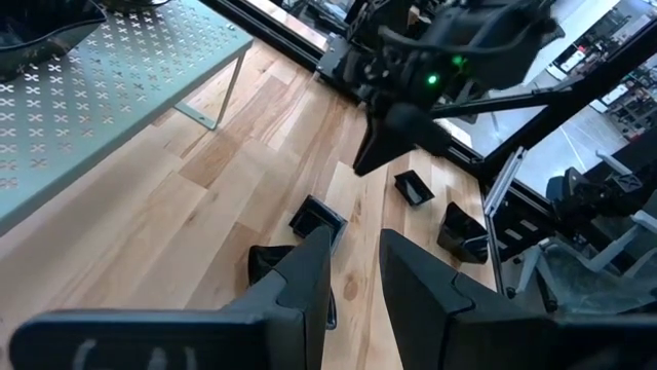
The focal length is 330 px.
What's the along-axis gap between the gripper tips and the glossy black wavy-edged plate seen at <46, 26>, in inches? 5.2
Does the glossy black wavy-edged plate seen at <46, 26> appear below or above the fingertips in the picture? above
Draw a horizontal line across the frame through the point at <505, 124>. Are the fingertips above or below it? below
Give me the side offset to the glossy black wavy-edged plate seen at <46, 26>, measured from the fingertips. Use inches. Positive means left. +7.5
